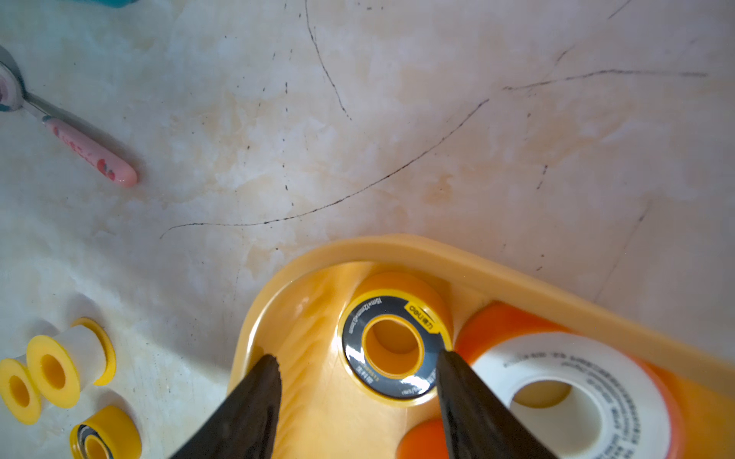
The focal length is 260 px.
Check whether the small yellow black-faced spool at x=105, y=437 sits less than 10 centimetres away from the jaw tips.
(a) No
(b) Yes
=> (a) No
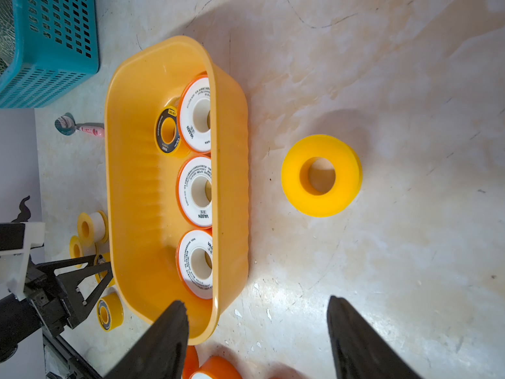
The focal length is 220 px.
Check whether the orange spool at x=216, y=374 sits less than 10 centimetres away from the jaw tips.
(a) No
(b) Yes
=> (a) No
